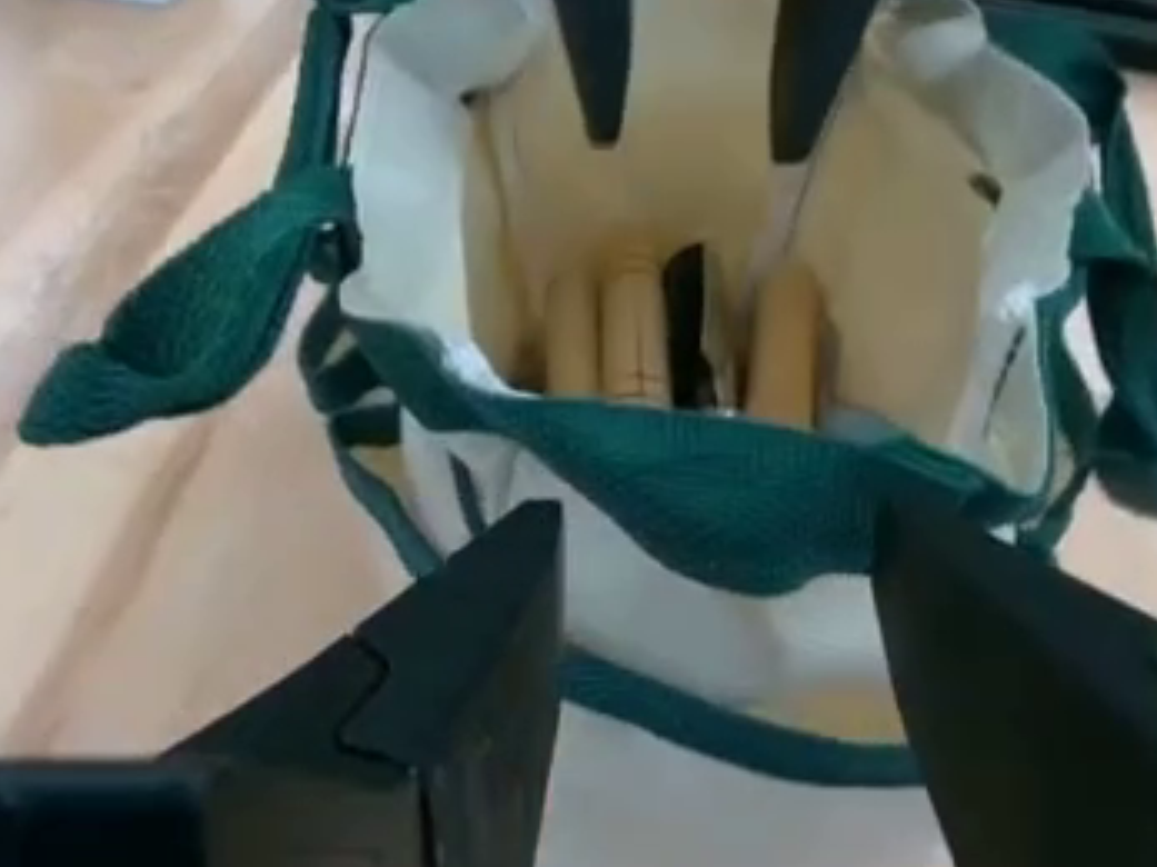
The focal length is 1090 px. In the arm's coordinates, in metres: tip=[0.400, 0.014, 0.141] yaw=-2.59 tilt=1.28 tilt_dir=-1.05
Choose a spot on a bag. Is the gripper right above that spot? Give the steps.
Bag: at (678, 785)
Where the gripper would land: (715, 543)
Error right in the picture ≈ 0.005 m, ignoring height (the point only appears left of the landing spot because of the viewpoint)
Error up in the picture ≈ 0.004 m
Picture right, in the arm's axes = (cos(yaw), sin(yaw)) = (cos(-2.59), sin(-2.59)) = (-0.852, -0.524)
Picture up, in the arm's axes = (-sin(yaw), cos(yaw)) = (0.524, -0.852)
Move = error right · picture right + error up · picture up = 0.005 · (-0.852, -0.524) + 0.004 · (0.524, -0.852) = (-0.002, -0.006) m
Target = tip + move = (0.400, 0.014) + (-0.002, -0.006) = (0.398, 0.008) m
Length of the move = √((-0.002)² + (-0.006)²) = 0.006 m
Lined up (within 0.02 m)? 0.006 < 0.02, so yes
